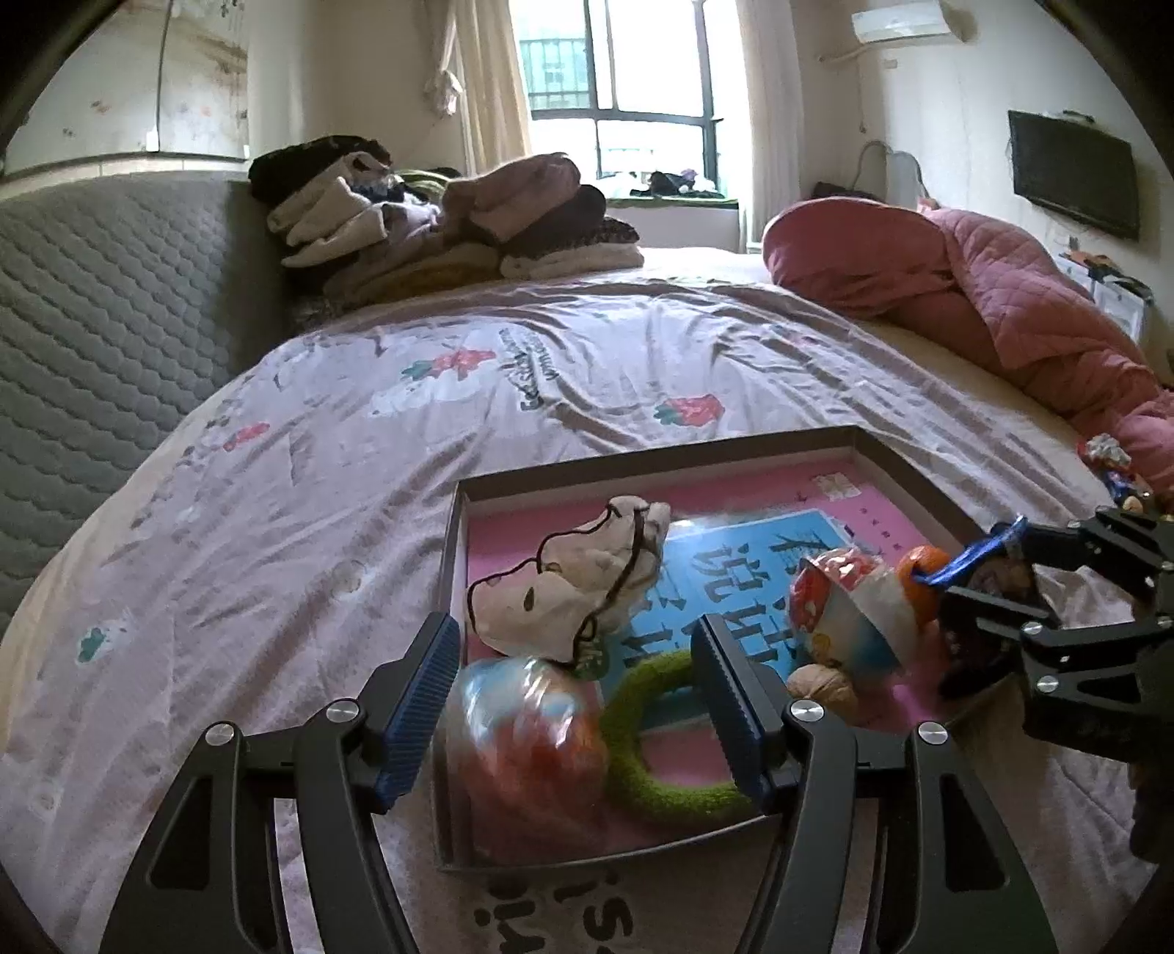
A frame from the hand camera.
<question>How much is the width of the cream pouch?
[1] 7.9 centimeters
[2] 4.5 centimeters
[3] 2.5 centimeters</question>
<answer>2</answer>
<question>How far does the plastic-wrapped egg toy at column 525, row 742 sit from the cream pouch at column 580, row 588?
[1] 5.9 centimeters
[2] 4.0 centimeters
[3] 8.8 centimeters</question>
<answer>1</answer>
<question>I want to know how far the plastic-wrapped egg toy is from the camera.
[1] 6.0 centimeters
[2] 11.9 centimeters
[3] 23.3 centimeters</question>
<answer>2</answer>
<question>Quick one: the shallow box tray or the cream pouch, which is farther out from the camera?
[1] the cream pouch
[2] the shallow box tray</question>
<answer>2</answer>
